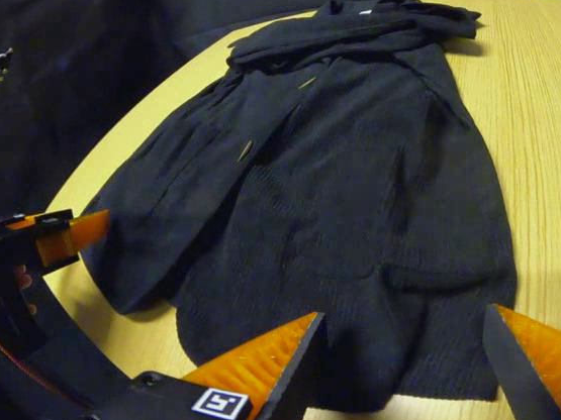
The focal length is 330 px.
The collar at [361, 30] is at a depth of 31.9 centimetres.
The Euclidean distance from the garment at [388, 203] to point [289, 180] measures 8.6 centimetres.
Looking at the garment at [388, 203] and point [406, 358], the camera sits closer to point [406, 358].
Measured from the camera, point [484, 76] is 24.1 centimetres away.
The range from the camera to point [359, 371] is 13.5 centimetres.
